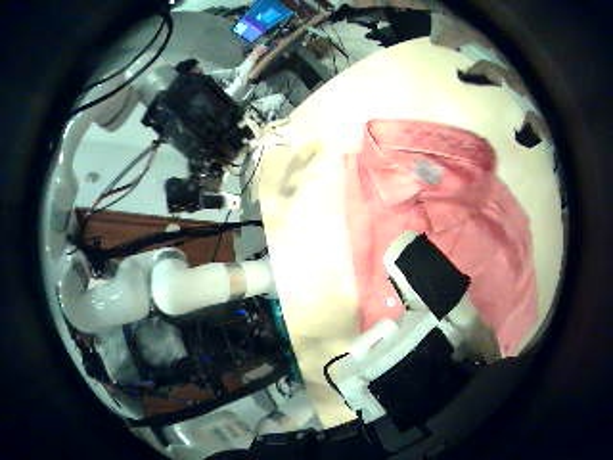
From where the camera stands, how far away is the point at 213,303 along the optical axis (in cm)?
25.3

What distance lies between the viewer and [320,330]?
255 millimetres

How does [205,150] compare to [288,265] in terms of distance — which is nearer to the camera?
[205,150]

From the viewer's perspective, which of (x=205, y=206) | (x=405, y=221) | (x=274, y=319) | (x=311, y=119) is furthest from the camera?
(x=274, y=319)

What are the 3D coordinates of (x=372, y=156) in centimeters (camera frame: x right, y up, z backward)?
(9.8, 9.7, -17.7)

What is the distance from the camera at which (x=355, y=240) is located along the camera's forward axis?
0.200 m

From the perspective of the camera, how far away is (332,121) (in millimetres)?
275

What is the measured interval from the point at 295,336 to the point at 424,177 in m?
0.397

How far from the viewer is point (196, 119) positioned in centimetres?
12.2

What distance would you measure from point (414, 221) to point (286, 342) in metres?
0.470

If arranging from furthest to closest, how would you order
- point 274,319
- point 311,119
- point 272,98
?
point 272,98 > point 274,319 > point 311,119

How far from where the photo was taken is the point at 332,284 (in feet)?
0.823

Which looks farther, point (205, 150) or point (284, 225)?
point (284, 225)

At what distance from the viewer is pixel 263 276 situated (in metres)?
0.350

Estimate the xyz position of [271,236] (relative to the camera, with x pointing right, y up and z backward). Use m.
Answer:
(-0.083, -0.028, -0.377)

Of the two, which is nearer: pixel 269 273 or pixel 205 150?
pixel 205 150

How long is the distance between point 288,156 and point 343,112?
6.92 inches

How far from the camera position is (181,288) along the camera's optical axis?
20.0 cm

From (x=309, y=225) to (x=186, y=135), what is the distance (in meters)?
0.256

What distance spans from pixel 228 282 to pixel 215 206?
0.167 m

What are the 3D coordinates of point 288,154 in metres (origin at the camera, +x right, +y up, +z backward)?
(-0.037, 0.191, -0.361)

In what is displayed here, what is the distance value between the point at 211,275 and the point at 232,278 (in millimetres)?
47

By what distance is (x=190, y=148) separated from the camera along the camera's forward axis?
0.146 m
